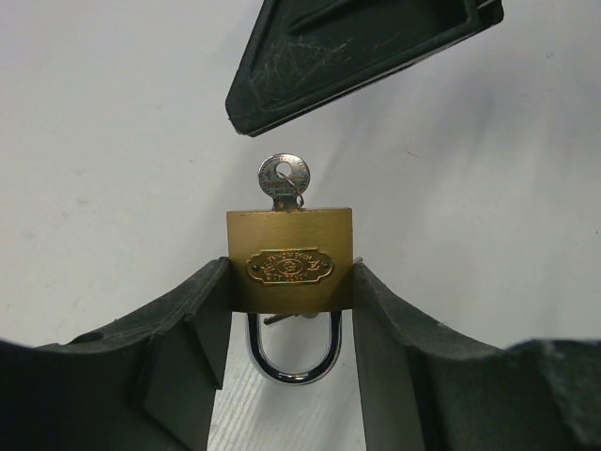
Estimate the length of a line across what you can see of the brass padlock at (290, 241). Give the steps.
Physical size: about 9.6 cm
Opposite edges: (290, 154), (290, 383)
Apparent size = 383 - 154 = 229 px
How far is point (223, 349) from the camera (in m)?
0.121
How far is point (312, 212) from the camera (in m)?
0.134
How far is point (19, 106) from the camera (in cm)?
34.3
